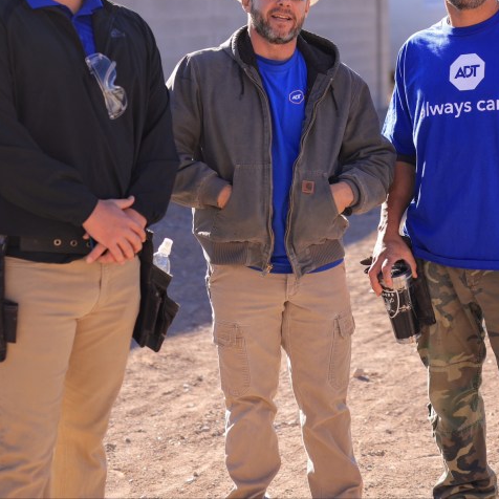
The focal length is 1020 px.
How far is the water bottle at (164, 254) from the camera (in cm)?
346.3
